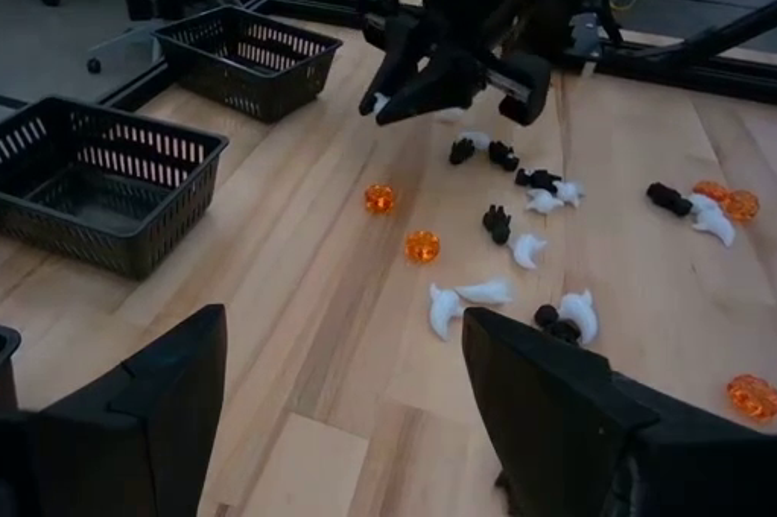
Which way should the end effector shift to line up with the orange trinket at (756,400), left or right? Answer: I'm going with right.
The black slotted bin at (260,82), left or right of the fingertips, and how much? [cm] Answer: 6 centimeters left to line up with the black slotted bin at (260,82).
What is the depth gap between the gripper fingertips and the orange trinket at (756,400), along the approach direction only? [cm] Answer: 12 centimeters forward.
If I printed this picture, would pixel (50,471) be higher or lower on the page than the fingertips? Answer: In the picture, pixel (50,471) appears lower than the fingertips.
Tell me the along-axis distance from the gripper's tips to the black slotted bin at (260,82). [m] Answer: Approximately 0.35 meters.
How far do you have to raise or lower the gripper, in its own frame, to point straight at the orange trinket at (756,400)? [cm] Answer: In the end effector's frame, the vertical correction needed to align with the orange trinket at (756,400) is 11 centimeters down.
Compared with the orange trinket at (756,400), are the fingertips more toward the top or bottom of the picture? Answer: The fingertips are closer to the top edge than the orange trinket at (756,400).
